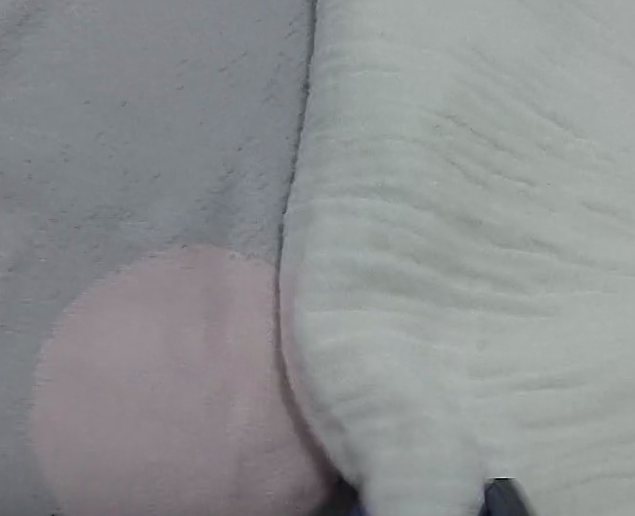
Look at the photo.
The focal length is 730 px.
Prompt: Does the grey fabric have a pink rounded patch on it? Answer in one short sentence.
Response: Yes, the grey fabric has a pink rounded patch.

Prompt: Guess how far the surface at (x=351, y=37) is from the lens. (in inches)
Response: 6.5 inches

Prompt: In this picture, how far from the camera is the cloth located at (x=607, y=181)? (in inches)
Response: 7.2 inches

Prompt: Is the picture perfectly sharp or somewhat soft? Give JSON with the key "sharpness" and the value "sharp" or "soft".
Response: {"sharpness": "soft"}

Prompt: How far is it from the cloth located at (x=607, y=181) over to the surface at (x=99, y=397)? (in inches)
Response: 5.4 inches

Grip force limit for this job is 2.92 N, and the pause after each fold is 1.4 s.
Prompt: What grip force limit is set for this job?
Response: 2.92 N

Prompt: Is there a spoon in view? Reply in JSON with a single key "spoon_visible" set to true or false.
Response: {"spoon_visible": false}

